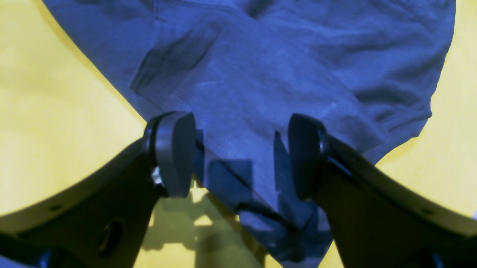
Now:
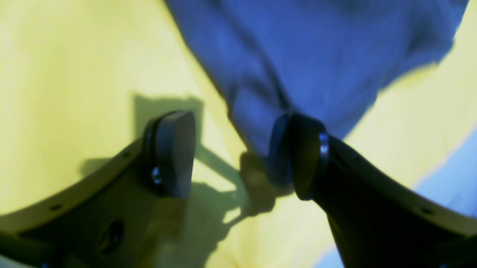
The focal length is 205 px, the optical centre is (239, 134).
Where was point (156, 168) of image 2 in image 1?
on the gripper
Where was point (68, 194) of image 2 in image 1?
on the gripper
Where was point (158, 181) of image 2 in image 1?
on the gripper
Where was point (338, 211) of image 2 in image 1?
on the gripper
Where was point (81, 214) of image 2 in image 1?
on the gripper
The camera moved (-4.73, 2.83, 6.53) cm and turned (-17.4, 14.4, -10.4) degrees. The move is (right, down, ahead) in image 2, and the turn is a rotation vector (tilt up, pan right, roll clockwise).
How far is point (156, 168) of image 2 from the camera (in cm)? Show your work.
Match in image 1: it moves with the camera, so can't triangulate
Depth by eye ≈ 7.8 cm
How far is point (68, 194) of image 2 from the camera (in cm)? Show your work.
Match in image 1: it moves with the camera, so can't triangulate
Depth by eye ≈ 5.7 cm
